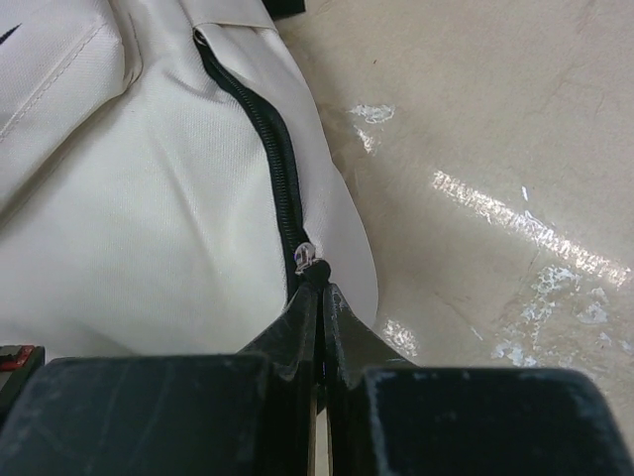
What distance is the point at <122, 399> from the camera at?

3.2 cm

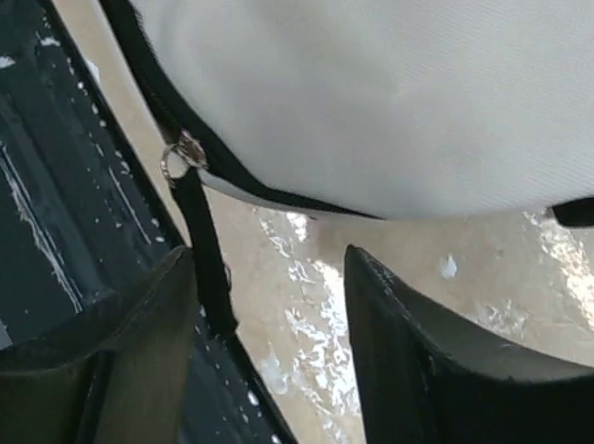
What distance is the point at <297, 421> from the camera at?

26.5 cm

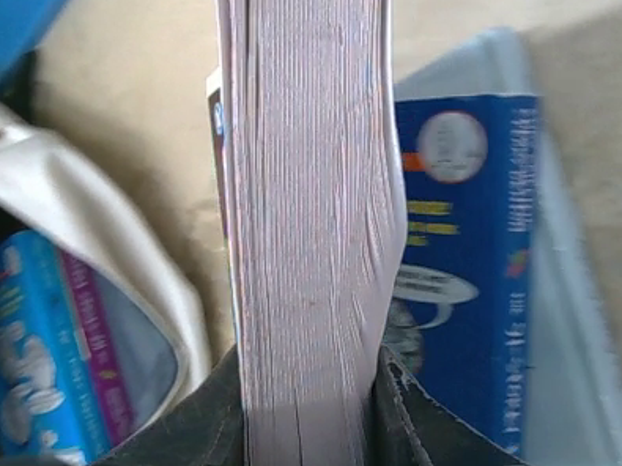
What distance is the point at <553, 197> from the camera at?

22.7 cm

